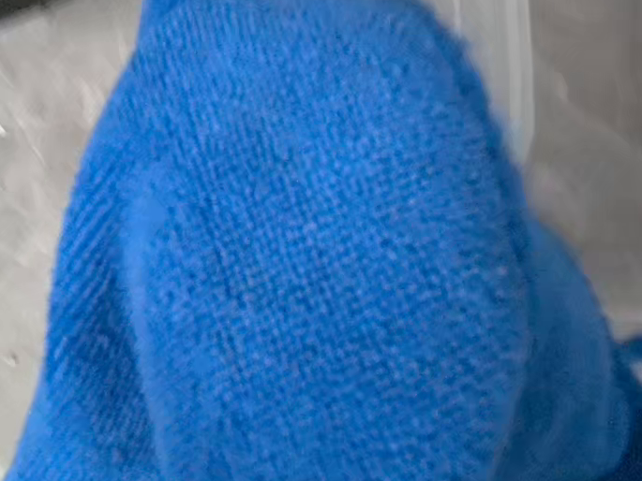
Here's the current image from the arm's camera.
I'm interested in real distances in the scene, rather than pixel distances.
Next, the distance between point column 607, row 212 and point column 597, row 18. about 7.6 cm
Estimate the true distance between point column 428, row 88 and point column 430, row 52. about 0.5 cm
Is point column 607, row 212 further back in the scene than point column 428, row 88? yep
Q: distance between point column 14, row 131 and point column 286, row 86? about 27.4 cm
